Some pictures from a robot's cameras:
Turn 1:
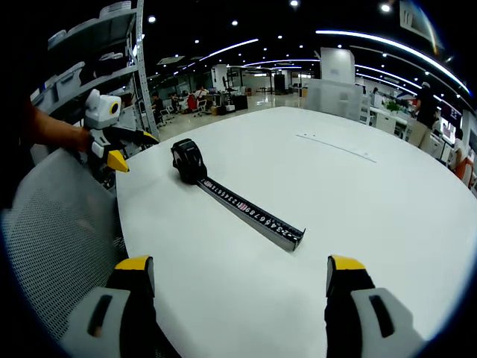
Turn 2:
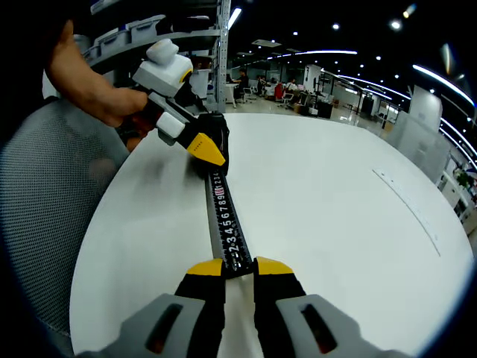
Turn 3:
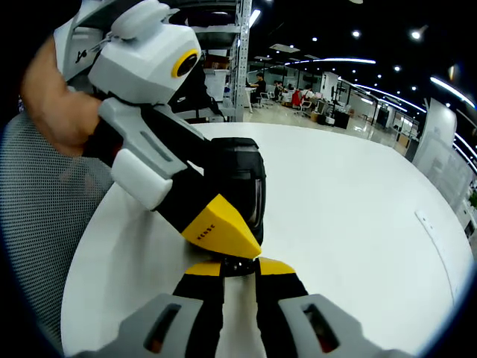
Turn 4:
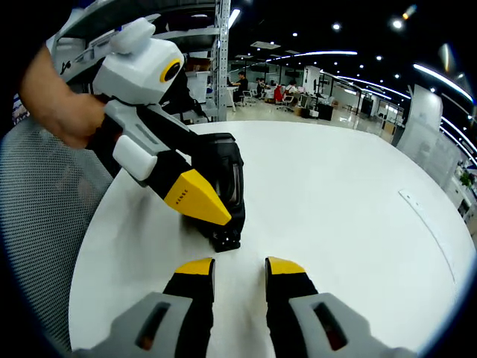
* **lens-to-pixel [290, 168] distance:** 0.267 metres
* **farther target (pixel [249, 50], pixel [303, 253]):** pixel [249, 50]
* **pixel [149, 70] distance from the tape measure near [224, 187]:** 0.118 metres
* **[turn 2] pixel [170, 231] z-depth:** 0.157 metres
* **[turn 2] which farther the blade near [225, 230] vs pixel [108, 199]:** pixel [108, 199]
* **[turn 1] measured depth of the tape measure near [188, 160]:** 0.303 metres
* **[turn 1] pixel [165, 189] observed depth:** 0.320 metres
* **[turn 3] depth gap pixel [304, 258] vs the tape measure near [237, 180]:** 0.029 metres
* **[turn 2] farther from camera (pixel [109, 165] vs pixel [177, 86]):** pixel [109, 165]
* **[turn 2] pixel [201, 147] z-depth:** 0.186 metres
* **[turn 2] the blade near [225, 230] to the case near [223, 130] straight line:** 0.134 metres
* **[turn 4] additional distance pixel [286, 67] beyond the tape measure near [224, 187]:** 4.590 metres
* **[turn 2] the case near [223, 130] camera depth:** 0.209 metres
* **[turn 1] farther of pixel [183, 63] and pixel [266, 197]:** pixel [183, 63]
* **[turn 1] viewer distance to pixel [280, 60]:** 4.820 metres
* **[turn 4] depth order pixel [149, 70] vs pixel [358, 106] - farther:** pixel [358, 106]
